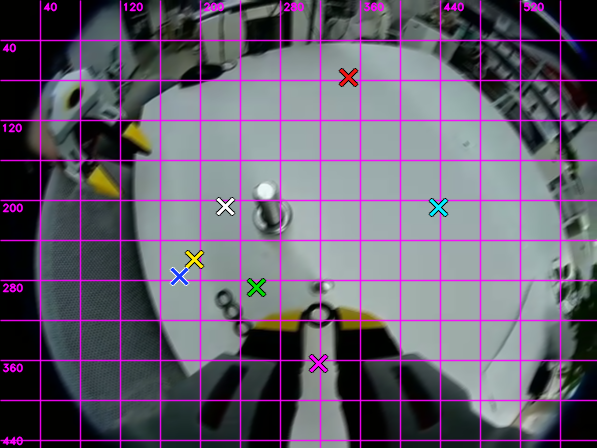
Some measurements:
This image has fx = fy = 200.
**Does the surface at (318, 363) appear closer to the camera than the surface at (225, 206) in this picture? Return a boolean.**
true

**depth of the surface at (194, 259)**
18.9 cm

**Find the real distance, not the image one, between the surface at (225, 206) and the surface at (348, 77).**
35.9 cm

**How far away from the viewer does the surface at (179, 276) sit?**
18.1 cm

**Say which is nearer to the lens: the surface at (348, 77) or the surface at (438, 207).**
the surface at (438, 207)

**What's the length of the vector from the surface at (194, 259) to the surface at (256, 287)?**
7.9 cm

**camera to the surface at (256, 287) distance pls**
18.6 cm

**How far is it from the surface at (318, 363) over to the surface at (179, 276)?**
17.7 cm

